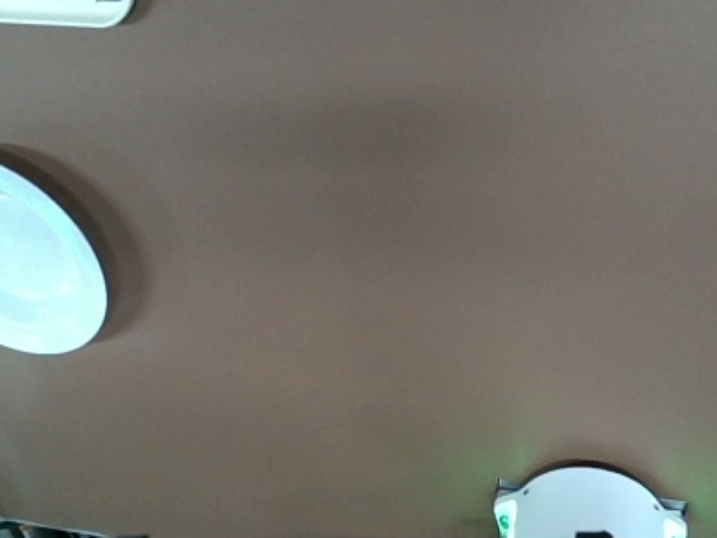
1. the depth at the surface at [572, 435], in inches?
roughly 25.4 in
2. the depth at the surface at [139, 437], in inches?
roughly 32.6 in
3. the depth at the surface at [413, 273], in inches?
roughly 23.5 in
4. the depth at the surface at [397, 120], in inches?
roughly 20.7 in
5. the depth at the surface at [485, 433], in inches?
roughly 26.6 in
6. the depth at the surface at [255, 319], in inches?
roughly 26.6 in
